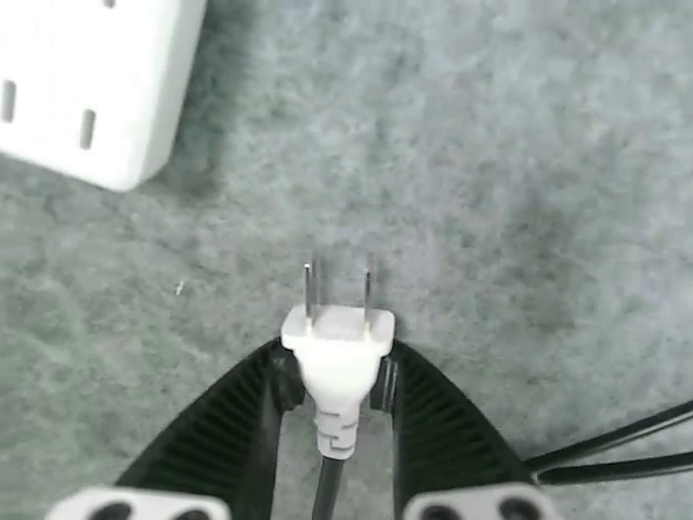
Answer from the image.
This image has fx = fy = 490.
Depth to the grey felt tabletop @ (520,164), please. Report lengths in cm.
10.6
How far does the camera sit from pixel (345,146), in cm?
10.3
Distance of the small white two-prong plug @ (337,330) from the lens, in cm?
11.2
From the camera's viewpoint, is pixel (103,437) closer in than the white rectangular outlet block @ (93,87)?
No.
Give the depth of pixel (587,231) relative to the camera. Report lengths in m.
0.114
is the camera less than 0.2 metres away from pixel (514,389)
Yes.
